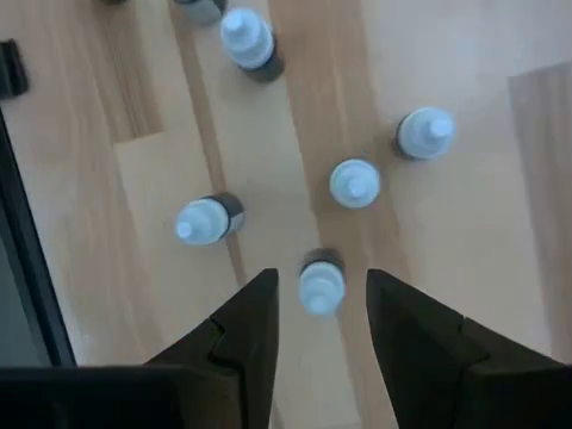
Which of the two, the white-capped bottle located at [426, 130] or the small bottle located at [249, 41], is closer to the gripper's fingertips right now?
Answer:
The white-capped bottle
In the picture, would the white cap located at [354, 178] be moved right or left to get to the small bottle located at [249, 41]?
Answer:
Left
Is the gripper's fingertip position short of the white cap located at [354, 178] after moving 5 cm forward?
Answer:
No
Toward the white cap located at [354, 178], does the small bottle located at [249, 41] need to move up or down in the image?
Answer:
Down
